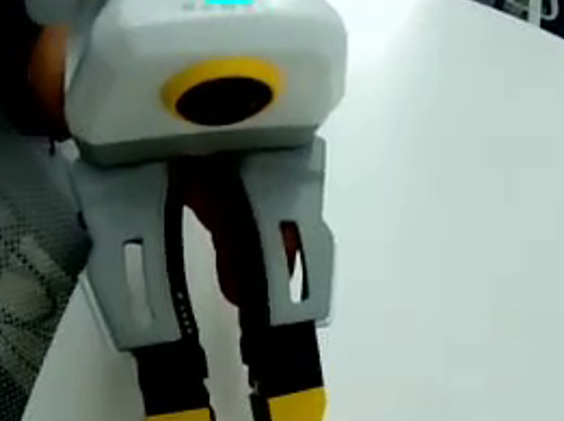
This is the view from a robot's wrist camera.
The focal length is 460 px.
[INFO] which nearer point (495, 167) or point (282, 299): point (282, 299)
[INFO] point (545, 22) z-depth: 2003 millimeters
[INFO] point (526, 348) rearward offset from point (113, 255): 111 millimeters
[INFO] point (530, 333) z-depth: 254 millimeters
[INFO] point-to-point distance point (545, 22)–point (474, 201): 2347 millimeters
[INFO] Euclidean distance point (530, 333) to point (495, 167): 153 millimeters
